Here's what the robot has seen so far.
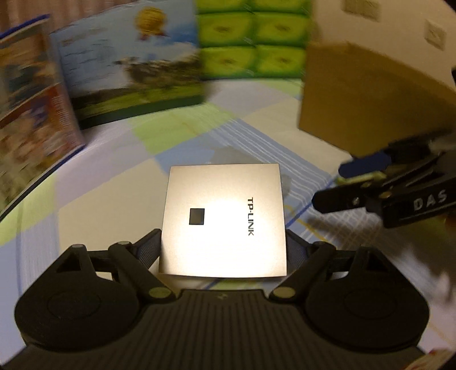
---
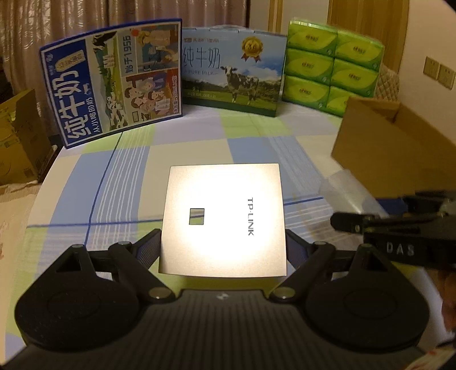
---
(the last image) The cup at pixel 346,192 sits 7.1 inches from the camera.
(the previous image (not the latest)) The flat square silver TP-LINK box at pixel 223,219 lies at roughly 5.5 inches from the camera.
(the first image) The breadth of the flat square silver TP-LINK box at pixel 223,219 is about 3.2 inches.
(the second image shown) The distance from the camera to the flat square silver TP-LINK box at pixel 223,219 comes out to 5.5 inches.
